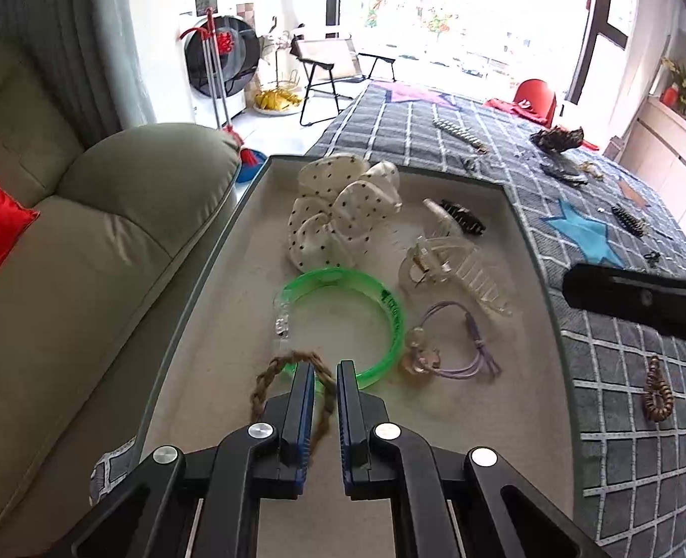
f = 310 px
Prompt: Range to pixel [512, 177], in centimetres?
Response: 32.5

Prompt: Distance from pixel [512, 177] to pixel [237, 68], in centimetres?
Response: 168.3

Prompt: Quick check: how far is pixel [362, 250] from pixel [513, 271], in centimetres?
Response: 11.9

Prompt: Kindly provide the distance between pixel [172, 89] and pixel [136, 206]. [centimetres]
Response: 70.3

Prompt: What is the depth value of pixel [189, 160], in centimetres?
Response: 41.8

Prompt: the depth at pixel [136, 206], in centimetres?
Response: 37.0

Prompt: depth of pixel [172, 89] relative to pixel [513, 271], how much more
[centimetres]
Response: 55.5

